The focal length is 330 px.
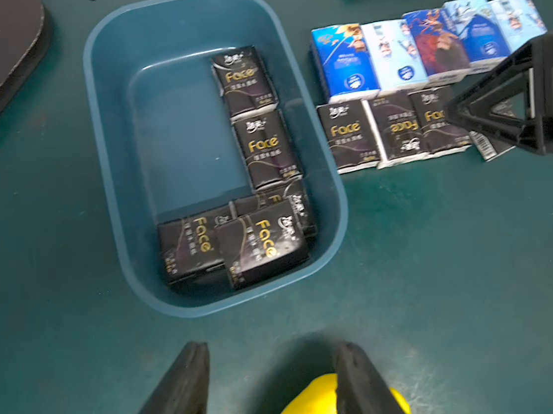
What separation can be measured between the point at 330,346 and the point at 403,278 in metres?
0.085

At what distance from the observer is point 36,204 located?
28.3 centimetres

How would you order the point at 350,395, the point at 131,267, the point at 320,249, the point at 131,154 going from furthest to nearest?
1. the point at 131,154
2. the point at 320,249
3. the point at 131,267
4. the point at 350,395

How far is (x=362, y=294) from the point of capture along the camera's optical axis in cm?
29.4

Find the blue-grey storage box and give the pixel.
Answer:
[111, 145]

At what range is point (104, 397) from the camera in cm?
26.0

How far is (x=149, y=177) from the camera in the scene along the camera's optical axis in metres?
0.295

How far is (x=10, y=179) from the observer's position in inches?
11.22

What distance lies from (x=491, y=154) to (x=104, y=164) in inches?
13.57

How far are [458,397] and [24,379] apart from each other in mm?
336

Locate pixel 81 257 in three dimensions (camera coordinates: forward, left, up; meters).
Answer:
(0.278, 0.162, -0.037)

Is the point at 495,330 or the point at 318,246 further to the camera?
the point at 495,330

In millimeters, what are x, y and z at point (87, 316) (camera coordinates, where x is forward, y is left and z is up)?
(270, 149, -80)

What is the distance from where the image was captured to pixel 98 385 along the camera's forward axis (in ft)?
0.857

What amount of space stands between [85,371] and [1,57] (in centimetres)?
26.6

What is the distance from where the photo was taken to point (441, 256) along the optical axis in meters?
0.307

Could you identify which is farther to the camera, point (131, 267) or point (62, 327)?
point (62, 327)

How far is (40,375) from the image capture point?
0.849ft
